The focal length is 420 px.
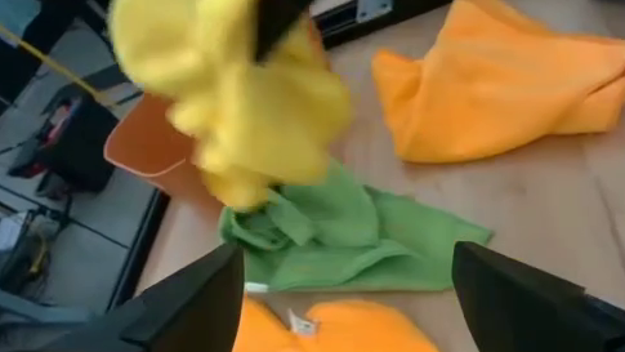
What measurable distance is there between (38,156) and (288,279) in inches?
110.87

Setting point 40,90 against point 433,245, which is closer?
point 433,245

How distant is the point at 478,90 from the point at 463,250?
0.33 meters

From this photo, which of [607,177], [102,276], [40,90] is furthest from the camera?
[40,90]

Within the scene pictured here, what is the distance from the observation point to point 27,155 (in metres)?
2.72

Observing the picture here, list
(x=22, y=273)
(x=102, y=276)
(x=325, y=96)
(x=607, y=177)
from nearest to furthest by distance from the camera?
(x=325, y=96)
(x=607, y=177)
(x=102, y=276)
(x=22, y=273)

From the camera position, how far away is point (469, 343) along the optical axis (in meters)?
0.28

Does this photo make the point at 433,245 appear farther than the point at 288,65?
Yes

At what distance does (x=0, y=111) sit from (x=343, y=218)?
223.70 inches

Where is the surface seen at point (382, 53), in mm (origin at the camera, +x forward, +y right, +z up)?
(517, 85, 149)

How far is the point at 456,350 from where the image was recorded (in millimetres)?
287

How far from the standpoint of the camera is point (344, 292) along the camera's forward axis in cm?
36.1

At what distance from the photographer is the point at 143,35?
23.3 cm

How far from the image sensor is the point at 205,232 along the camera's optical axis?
0.51 m

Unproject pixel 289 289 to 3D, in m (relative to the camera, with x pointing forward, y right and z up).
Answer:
(0.360, -0.020, -0.099)

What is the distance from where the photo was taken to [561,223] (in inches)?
12.01

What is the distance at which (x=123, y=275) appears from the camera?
20.00 inches

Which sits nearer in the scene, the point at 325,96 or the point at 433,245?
the point at 325,96

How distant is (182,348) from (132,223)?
2.49m

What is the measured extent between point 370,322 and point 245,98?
0.19 meters

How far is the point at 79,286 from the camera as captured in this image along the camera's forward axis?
221.5 cm

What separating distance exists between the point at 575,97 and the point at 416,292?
195mm

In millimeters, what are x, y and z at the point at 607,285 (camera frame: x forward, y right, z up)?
(267, 192, -72)
